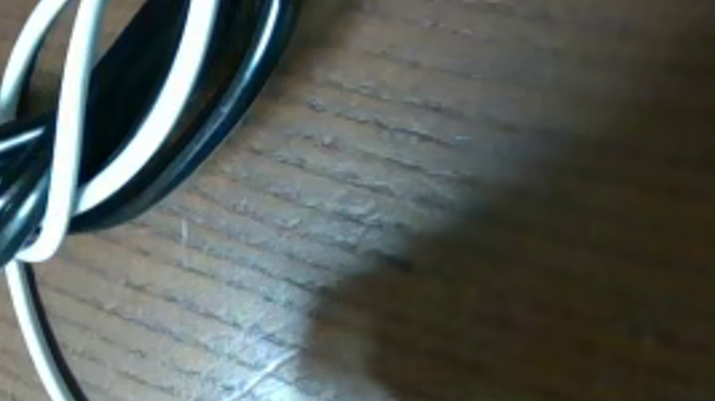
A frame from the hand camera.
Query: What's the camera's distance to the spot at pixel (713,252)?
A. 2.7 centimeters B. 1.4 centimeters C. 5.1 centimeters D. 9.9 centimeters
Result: D.
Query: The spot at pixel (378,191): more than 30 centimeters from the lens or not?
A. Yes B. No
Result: B.
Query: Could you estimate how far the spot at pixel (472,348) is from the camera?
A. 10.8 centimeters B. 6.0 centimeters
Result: A.
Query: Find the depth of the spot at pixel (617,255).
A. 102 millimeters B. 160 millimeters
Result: A.
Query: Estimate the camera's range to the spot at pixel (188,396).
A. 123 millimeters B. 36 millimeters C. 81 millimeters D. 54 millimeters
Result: A.
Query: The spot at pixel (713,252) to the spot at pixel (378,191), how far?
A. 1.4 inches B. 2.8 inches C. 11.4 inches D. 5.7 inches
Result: A.
